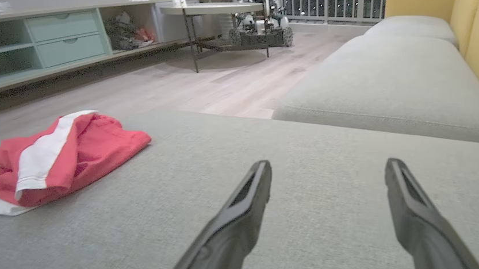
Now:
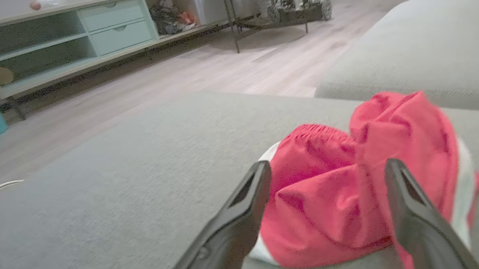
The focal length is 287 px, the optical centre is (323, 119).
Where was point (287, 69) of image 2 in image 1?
[246, 92]
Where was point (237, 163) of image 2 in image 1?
[196, 176]
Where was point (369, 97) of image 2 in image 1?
[321, 120]
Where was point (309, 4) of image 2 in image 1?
[270, 30]
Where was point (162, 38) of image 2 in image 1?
[116, 53]
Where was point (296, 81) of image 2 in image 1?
[255, 104]
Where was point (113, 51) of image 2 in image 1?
[61, 63]
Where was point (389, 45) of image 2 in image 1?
[341, 75]
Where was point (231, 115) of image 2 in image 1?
[190, 133]
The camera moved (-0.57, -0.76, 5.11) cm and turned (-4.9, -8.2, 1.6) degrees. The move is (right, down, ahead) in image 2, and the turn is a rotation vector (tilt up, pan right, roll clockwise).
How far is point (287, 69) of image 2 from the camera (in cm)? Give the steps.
In image 1: (246, 92)
Lens distortion: small
Corrected for the turn = (246, 92) rotated by (4.9, 8.2, -1.6) degrees = (287, 70)
Parallax in y = 70 − 69 = 1 px, too small to triangulate
Depth ≈ 171.6 cm
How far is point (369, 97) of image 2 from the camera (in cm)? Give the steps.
In image 1: (321, 120)
Lens distortion: small
Corrected for the turn = (321, 120) rotated by (4.9, 8.2, -1.6) degrees = (362, 95)
Parallax in x = 362 − 369 = -7 px, too small to triangulate
Depth ≈ 61.3 cm
